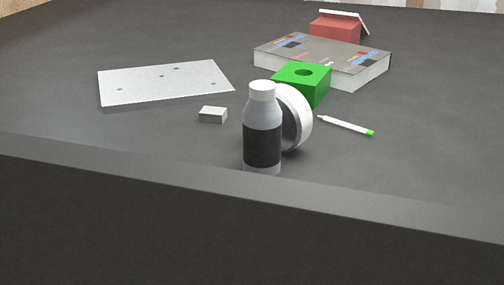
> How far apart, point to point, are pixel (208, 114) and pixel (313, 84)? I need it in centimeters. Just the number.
16.5
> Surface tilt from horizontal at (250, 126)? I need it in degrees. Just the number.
89
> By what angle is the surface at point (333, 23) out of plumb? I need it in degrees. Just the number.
90
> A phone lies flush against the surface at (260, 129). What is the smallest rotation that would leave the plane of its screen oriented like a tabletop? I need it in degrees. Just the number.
89
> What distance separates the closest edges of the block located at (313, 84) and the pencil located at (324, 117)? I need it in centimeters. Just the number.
2.6
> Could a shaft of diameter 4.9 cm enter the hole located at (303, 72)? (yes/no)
No
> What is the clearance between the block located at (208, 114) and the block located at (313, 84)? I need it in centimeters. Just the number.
8.4
